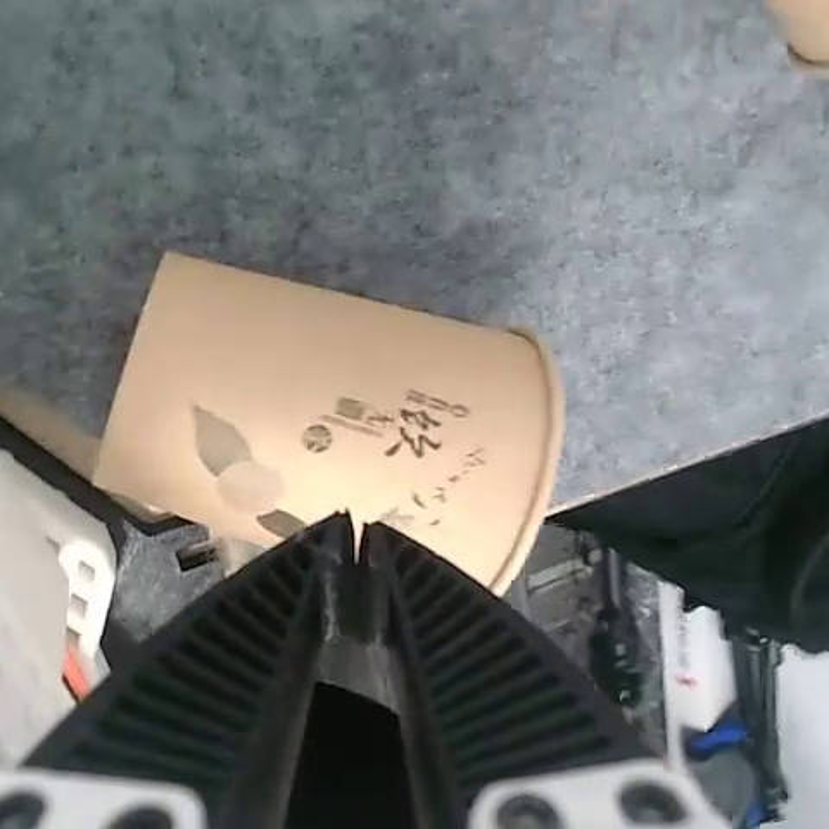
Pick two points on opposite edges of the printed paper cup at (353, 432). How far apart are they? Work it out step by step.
Real span ~ 9.3 cm
Endpoints: (121, 378), (553, 480)
Span in pixels = sqrt((553 - 121)**2 + (480 - 378)**2) = 444 px
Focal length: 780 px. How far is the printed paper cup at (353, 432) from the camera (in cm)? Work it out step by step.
Distance from the camera = focal length * real span / span in pixels = 780 * 9.3 / 444 = 16.3 cm
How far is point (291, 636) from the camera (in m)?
0.102
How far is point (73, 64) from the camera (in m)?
0.169
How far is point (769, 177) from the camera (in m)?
0.239
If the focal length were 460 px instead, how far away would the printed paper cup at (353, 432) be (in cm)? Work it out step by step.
Distance from the camera = focal length * real span / span in pixels = 460 * 9.3 / 444 = 9.6 cm
